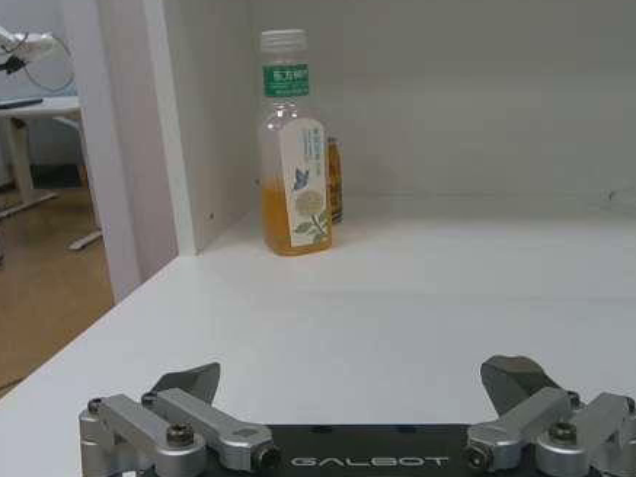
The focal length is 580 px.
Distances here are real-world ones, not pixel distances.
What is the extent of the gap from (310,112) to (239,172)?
0.185 m

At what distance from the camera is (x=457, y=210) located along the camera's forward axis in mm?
667

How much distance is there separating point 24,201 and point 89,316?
6.997 feet

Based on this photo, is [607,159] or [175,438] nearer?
[175,438]

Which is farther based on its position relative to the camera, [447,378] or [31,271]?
[31,271]

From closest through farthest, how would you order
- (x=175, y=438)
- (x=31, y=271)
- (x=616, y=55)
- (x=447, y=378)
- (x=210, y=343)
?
(x=175, y=438) → (x=447, y=378) → (x=210, y=343) → (x=616, y=55) → (x=31, y=271)

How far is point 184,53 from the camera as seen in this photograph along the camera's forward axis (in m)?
0.532

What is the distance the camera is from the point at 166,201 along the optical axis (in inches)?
32.47

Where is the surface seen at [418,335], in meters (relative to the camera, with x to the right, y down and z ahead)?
(0.066, 0.064, 0.375)

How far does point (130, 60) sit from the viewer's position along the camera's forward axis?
0.771 metres

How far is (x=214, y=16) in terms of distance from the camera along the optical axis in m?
0.602

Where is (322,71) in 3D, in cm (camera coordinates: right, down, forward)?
(0.5, -20.7, 71.4)

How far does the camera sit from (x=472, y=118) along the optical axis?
69.6cm

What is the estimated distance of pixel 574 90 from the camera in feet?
2.174

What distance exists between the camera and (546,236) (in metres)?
0.564

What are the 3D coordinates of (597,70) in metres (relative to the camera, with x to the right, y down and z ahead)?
(0.319, -0.192, 0.651)

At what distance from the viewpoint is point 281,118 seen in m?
0.513

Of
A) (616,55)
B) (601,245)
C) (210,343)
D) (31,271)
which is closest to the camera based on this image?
(210,343)

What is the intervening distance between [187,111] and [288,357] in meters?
0.281

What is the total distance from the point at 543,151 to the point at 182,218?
0.436 m

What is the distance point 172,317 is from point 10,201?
13.609 ft

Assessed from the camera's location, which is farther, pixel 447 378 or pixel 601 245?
pixel 601 245

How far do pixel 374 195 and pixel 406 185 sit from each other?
43 mm
